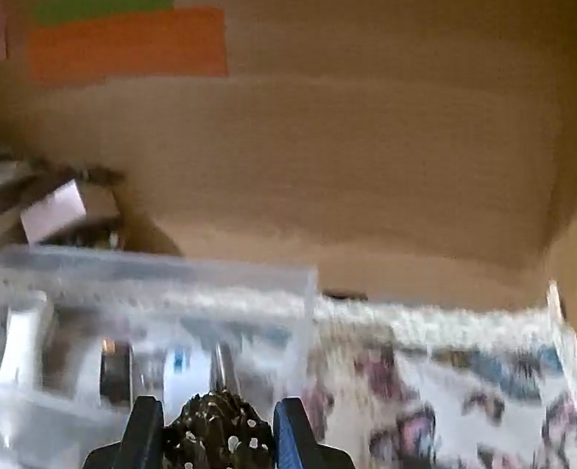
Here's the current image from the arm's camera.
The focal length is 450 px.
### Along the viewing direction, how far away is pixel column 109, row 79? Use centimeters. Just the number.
40.1

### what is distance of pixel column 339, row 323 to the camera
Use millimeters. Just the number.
375

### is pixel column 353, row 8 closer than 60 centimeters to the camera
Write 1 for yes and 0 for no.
1

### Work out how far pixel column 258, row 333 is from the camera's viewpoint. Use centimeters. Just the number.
35.9

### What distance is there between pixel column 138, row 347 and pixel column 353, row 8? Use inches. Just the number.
13.2

